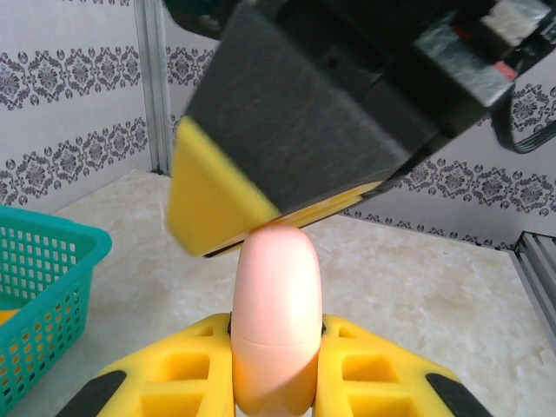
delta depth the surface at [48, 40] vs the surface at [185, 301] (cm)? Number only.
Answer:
8.5
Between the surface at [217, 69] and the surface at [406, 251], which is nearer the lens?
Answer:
surface at [217, 69]
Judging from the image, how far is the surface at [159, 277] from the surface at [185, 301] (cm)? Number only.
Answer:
5.8
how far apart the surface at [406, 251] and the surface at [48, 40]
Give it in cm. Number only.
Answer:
60.9
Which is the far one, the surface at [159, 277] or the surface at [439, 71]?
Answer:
surface at [159, 277]
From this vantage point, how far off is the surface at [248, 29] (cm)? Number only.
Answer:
8.3
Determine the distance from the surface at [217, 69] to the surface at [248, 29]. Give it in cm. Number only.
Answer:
1.2
